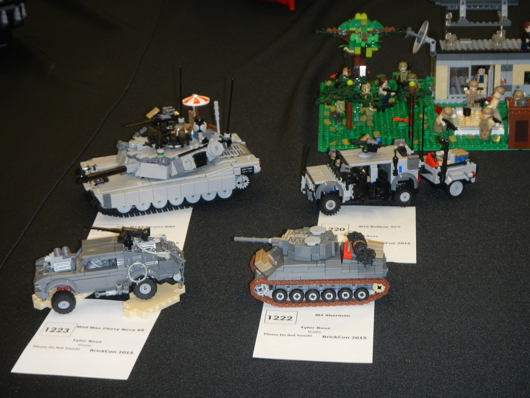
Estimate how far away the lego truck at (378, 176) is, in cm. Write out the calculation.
Edge pixels: (300, 187), (476, 164)
Actual span ≈ 20.6 cm
Apparent span = √((476 - 300)² + (187 - 164)²) = 177 px
Focal length ≈ 1270 px
Depth = focal length × actual span / apparent span = 1270 × 20.6 / 177 = 147.8 cm
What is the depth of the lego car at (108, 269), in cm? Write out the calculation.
Edge pixels: (34, 278), (183, 252)
Actual span ≈ 15.1 cm
Apparent span = √((183 - 34)² + (278 - 252)²) = 151 px
Depth = focal length × actual span / apparent span = 1270 × 15.1 / 151 = 127.0 cm
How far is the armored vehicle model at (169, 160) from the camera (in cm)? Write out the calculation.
Edge pixels: (79, 167), (261, 167)
Actual span ≈ 21.3 cm
Apparent span = 261 - 79 = 182 px
Depth = focal length × actual span / apparent span = 1270 × 21.3 / 182 = 148.6 cm
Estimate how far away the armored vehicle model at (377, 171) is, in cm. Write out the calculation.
Edge pixels: (300, 187), (476, 163)
Actual span ≈ 20.5 cm
Apparent span = √((476 - 300)² + (187 - 163)²) = 178 px
Depth = focal length × actual span / apparent span = 1270 × 20.5 / 178 = 146.3 cm
